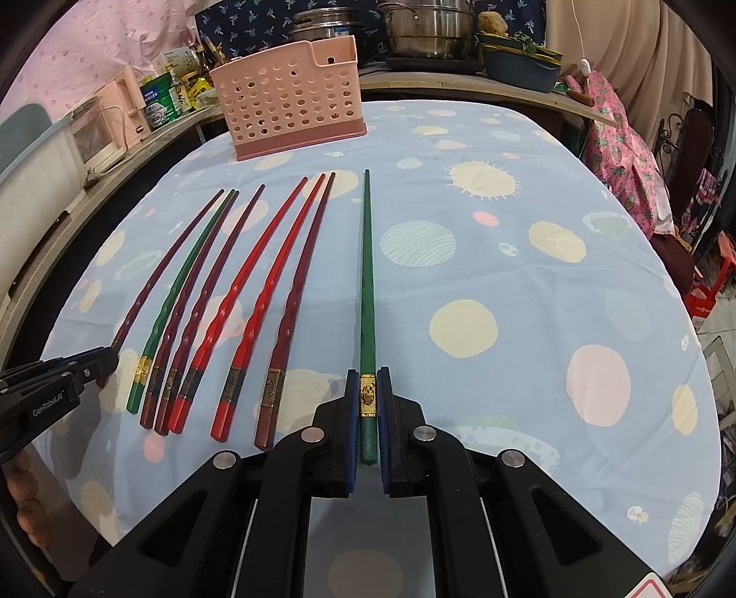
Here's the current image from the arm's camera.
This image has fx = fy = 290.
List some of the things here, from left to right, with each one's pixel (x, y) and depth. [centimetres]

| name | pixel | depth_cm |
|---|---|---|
| red chopstick | [185, 397] | 12.8 |
| red chopstick | [222, 420] | 12.0 |
| red chopstick | [265, 428] | 11.7 |
| pink plastic basket | [293, 95] | 26.7 |

